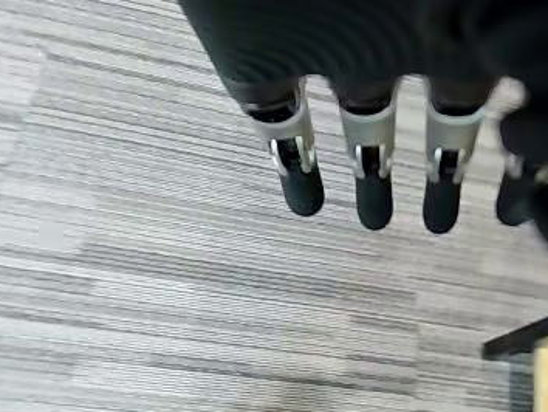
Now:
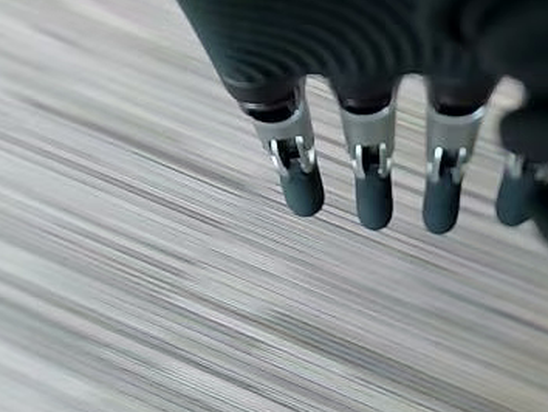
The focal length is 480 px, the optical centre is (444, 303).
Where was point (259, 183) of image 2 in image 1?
[33, 117]
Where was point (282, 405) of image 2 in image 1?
[134, 333]
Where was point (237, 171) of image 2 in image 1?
[3, 108]
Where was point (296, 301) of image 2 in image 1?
[116, 233]
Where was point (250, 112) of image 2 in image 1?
on the gripper
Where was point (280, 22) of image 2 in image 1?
on the gripper
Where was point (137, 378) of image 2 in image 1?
out of view
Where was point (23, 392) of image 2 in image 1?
out of view
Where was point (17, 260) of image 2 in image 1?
out of view
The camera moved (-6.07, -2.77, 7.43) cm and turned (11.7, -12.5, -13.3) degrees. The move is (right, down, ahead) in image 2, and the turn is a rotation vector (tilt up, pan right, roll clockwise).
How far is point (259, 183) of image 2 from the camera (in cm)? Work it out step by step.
In image 1: (33, 117)
Lens distortion: small
Corrected for the turn = (33, 117) rotated by (-11.7, 12.5, 13.3) degrees = (237, 178)
Shift in x = 237 − 259 = -22 px
Pixels from centre = 237 − 444 = -207 px
Depth = (focal length × move right − pixels from centre × move ahead) ÷ shift = (480 × (-6.07) − (-207) × 7.43) ÷ (-22) = (-2913.6 − (-1538.01)) ÷ (-22) = -1375.59 ÷ (-22) = 62.5 cm
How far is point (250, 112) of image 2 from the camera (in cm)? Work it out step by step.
In image 1: it moves with the camera, so can't triangulate
Depth by eye ≈ 10.0 cm
